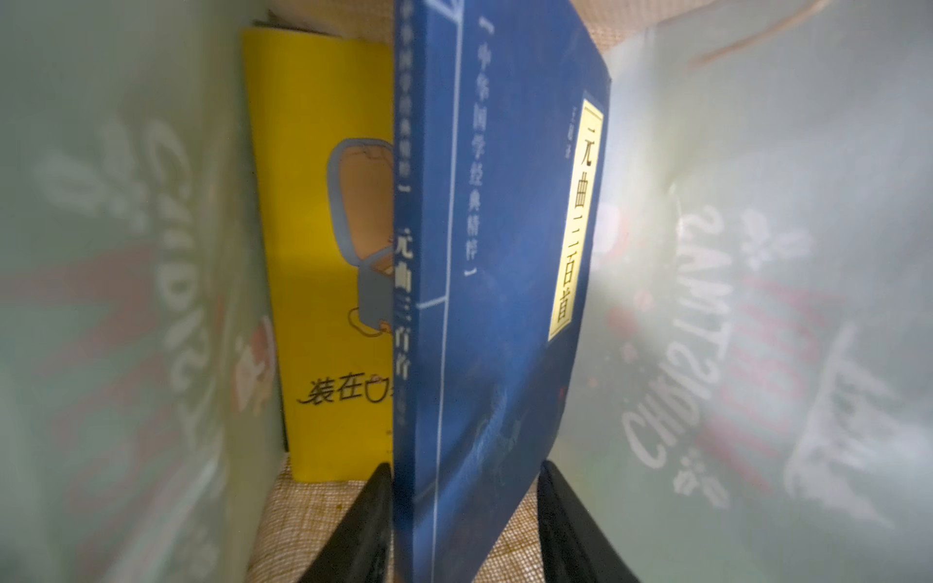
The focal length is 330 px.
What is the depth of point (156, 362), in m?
0.073
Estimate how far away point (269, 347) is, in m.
0.166
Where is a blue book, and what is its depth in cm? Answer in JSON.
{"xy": [500, 67], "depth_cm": 7.1}
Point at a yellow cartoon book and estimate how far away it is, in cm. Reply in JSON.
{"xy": [319, 81], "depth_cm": 13.4}
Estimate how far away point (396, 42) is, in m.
0.055
